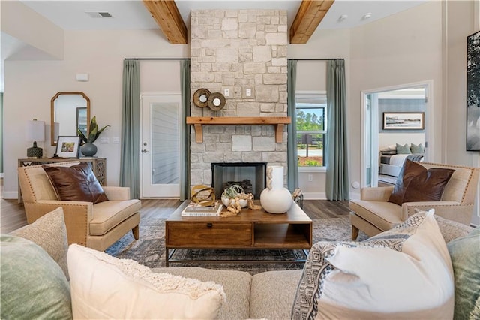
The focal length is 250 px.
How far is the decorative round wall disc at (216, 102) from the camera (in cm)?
389.5
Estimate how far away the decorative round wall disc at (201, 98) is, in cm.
395.1
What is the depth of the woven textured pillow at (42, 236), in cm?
76.2
